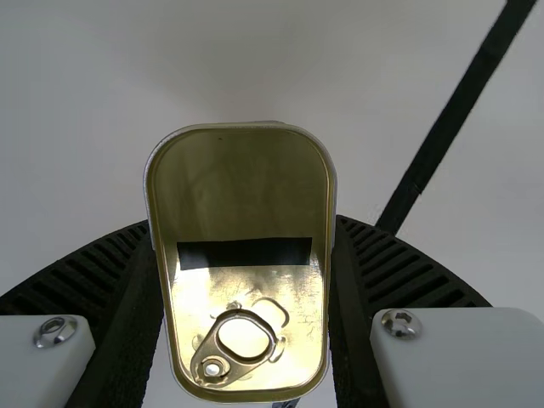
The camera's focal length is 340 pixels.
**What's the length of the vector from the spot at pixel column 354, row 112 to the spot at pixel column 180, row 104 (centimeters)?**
11.6 centimetres

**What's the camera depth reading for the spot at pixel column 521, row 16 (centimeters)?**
22.7 centimetres

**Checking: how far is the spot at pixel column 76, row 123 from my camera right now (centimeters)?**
21.4 centimetres

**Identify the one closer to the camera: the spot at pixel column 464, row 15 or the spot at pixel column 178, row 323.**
The spot at pixel column 178, row 323

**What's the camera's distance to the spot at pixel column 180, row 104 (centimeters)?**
21.8 centimetres

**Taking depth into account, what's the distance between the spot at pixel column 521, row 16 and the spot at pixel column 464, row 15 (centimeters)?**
4.1 centimetres

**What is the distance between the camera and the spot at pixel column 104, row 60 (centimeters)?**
20.9 centimetres

